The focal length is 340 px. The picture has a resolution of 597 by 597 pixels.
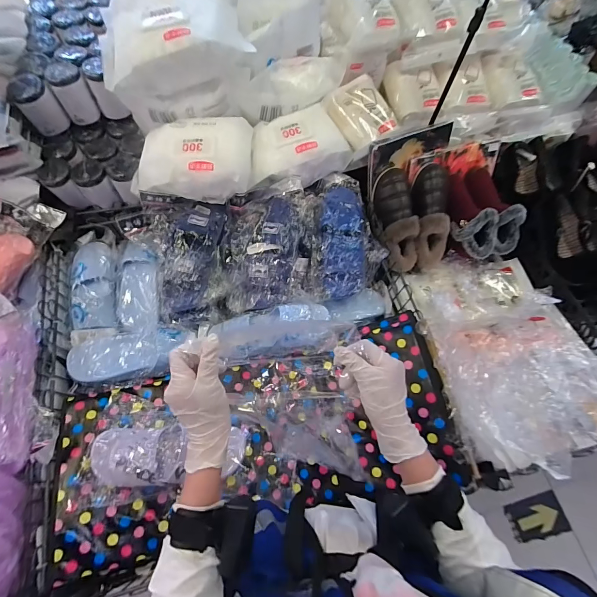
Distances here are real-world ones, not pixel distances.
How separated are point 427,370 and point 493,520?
1331mm

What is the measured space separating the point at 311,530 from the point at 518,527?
5.149ft

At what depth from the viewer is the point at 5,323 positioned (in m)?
0.669

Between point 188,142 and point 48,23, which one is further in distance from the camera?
point 48,23

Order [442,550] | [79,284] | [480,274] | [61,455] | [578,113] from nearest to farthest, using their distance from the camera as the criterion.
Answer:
[442,550]
[61,455]
[79,284]
[480,274]
[578,113]

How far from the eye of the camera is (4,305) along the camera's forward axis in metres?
0.670

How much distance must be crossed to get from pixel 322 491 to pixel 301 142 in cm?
81.9

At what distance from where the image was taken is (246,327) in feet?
2.585

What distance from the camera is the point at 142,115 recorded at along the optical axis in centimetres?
85.6

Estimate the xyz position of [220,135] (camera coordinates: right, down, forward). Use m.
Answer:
(-0.194, -0.404, 0.830)

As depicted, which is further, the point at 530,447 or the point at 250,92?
the point at 250,92

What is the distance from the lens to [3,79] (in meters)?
0.788

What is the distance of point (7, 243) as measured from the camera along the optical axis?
791mm

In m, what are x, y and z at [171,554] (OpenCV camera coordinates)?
(-0.134, 0.271, 0.354)

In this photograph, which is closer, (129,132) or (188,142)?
(188,142)

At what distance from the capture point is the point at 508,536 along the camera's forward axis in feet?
4.796

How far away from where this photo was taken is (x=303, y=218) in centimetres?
86.0

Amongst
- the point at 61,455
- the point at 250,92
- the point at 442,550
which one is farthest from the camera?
the point at 250,92

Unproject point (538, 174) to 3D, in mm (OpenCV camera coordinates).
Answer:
(739, -382, 1032)

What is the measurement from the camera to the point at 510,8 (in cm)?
110.1

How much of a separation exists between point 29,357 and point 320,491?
0.673m

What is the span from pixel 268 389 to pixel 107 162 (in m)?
0.693

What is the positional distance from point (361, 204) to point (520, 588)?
2.652 feet
